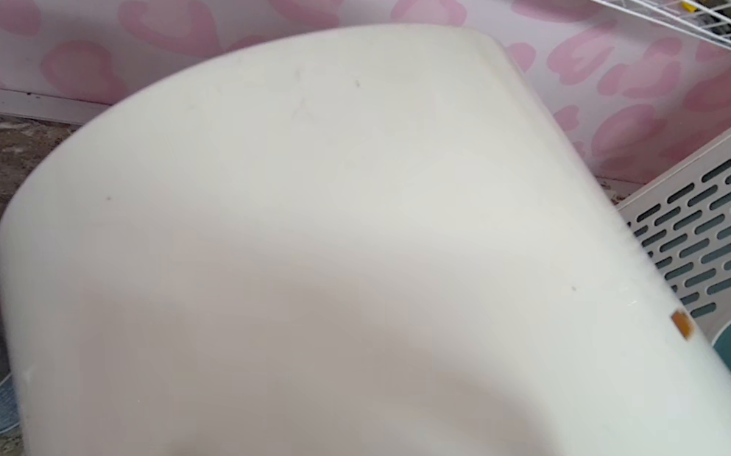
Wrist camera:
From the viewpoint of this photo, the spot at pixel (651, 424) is 0.102 m away.
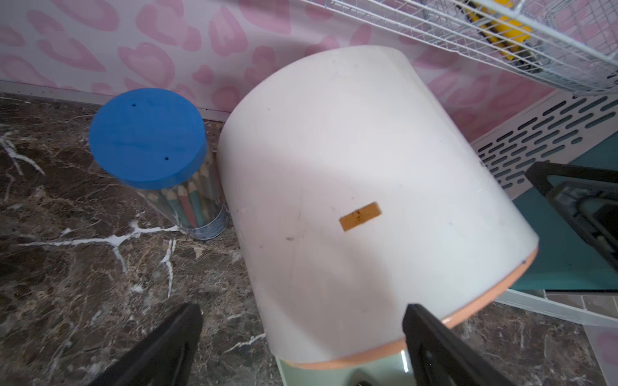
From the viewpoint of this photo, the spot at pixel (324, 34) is 0.288 m away.
